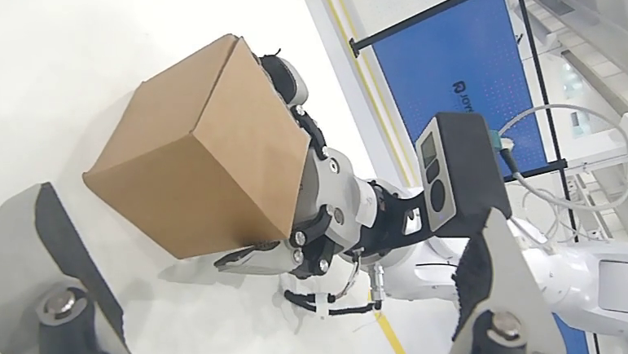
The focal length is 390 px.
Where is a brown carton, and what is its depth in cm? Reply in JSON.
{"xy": [202, 159], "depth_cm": 17.0}
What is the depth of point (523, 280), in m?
0.097
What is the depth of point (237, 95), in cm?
19.0
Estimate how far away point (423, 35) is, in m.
2.791
